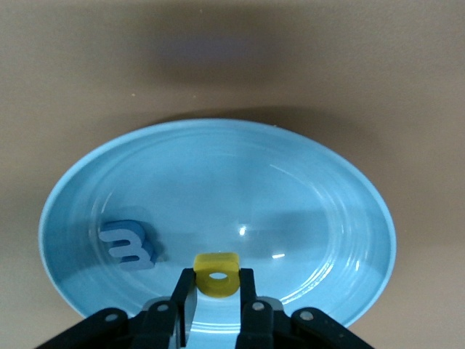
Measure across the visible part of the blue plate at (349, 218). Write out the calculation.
Actual span: about 17.3 cm
Edge pixels: (41, 213), (393, 226)
Apparent span = sqrt((393 - 41)^2 + (226 - 213)^2) = 352 px
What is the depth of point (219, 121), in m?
0.114
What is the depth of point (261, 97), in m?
0.130
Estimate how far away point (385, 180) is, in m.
0.155
